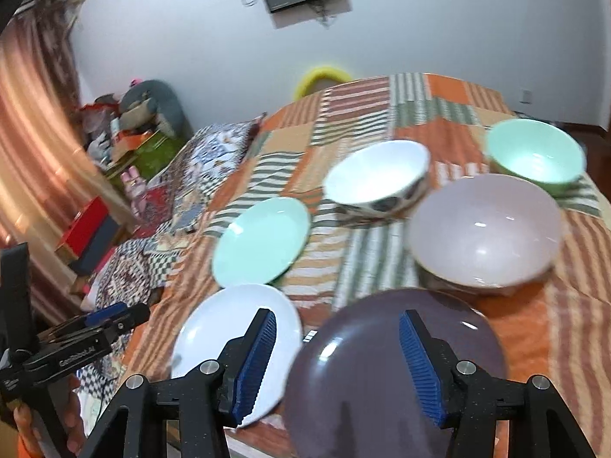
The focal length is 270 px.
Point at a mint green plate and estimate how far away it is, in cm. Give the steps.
Position in the image: (267, 236)
Endpoints: (219, 283), (303, 204)
Size in pixels = √((303 - 219)² + (283 - 204)²) = 115 px
Physical size ≈ 18.2 cm
Distance from the camera = focal length × physical size / size in pixels = 270 × 18.2 / 115 = 42.7 cm
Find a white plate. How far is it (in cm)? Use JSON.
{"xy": [221, 318], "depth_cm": 33.4}
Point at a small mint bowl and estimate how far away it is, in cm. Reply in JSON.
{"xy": [532, 150], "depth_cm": 29.0}
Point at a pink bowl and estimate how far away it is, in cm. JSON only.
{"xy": [486, 232], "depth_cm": 24.9}
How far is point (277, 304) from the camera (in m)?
0.311
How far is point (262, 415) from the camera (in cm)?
22.2
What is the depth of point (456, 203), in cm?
27.0
